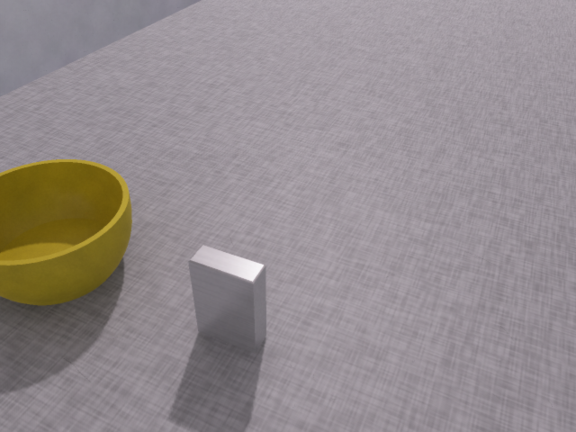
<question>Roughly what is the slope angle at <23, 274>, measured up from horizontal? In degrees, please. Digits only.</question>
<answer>87</answer>
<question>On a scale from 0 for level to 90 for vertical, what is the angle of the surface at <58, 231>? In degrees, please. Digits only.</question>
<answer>0</answer>
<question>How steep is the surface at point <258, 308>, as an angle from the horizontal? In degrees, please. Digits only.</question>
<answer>90</answer>
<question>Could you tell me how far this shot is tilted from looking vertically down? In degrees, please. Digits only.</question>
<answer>51</answer>
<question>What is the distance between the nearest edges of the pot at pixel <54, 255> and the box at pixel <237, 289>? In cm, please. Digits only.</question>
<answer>6.0</answer>
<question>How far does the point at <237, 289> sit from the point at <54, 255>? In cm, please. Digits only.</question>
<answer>10.2</answer>
